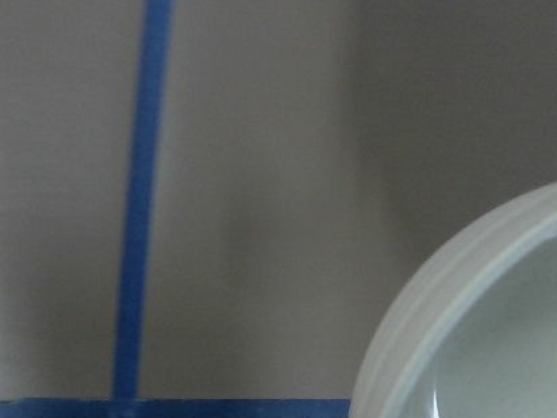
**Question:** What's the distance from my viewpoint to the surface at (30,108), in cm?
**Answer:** It's about 24.5 cm away.

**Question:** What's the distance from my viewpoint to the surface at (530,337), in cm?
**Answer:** It's about 18.6 cm away.

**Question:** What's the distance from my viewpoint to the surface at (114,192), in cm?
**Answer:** It's about 25.8 cm away.

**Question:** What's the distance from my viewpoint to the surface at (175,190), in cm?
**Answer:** It's about 26.1 cm away.

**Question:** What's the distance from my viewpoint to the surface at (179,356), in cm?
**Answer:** It's about 27.9 cm away.

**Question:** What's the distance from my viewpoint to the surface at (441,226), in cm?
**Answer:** It's about 28.4 cm away.

